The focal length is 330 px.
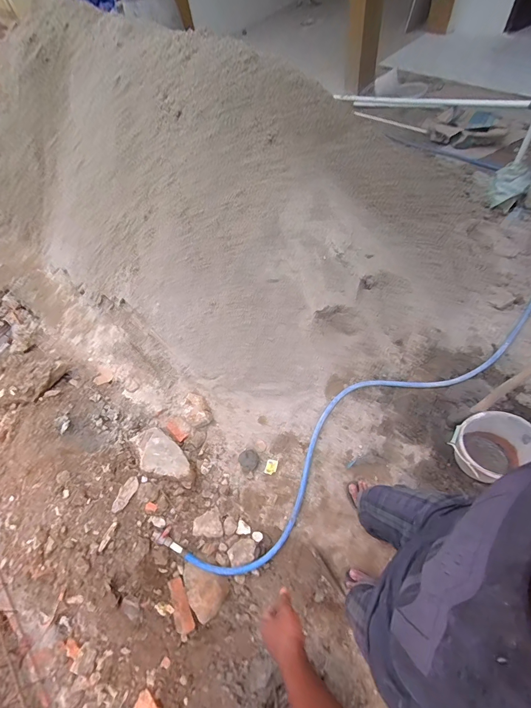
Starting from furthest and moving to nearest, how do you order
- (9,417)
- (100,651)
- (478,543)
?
(9,417) → (100,651) → (478,543)

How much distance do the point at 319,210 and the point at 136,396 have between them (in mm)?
1230

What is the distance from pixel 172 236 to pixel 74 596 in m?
1.516

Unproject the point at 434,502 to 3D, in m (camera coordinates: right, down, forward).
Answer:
(0.345, 0.303, 0.674)

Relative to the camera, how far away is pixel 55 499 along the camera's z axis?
127.2cm

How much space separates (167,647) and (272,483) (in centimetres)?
68.3

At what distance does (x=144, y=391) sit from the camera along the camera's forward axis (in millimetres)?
1650

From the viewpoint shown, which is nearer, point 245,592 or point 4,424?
point 245,592

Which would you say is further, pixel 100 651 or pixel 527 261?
pixel 527 261

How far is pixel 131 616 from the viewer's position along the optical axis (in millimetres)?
1206

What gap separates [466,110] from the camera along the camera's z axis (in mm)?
2068

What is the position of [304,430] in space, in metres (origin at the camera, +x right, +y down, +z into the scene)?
(0.177, 0.343, 1.487)

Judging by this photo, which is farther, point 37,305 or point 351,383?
point 37,305

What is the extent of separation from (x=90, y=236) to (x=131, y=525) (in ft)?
5.202

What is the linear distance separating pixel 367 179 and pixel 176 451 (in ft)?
5.352

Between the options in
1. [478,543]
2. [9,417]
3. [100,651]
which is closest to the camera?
[478,543]

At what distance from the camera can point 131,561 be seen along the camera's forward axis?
1224 mm

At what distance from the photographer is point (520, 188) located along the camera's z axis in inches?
72.65

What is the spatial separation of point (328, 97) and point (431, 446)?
5.644 ft

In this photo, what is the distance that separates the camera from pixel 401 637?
33.6 centimetres

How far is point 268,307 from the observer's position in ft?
4.940

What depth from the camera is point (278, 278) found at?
148.0 cm

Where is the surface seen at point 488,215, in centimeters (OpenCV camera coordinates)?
(127.5, -79.2, 188.6)
